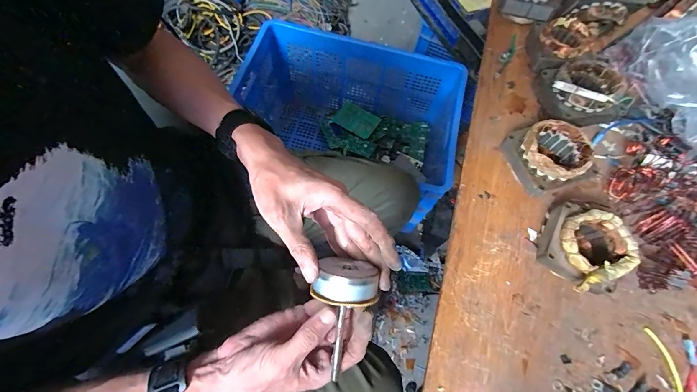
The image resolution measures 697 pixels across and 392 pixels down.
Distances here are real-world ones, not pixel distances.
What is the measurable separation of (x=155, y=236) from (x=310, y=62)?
0.823 m

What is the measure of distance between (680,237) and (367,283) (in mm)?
345

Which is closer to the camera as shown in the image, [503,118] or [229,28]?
[503,118]

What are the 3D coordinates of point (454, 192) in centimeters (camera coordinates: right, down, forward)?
(37.5, -1.1, 110.3)

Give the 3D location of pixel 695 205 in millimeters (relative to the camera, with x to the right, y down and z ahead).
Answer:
(410, 12, 367)

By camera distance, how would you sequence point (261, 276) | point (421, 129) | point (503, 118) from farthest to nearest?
point (421, 129) > point (261, 276) > point (503, 118)

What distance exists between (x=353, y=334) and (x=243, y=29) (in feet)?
4.450

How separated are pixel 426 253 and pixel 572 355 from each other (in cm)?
74.7

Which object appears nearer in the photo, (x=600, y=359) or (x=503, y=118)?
(x=600, y=359)

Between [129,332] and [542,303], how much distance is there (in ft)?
1.618

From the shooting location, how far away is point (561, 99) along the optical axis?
38.7 cm

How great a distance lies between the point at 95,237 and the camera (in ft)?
0.870

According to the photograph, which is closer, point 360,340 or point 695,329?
point 360,340

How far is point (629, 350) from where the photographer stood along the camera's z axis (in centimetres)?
32.0

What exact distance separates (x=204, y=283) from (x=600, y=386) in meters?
0.471

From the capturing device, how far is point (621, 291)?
34.2 cm

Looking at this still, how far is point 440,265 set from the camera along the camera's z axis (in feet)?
3.401

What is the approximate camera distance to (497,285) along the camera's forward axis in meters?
0.344

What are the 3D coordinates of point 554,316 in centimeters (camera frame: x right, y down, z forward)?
(21.9, 12.9, 33.2)

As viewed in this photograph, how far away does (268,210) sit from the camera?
27.5 centimetres

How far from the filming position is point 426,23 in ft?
3.319

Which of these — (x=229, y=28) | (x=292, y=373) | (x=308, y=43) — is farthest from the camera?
(x=229, y=28)

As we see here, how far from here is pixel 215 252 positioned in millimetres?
449
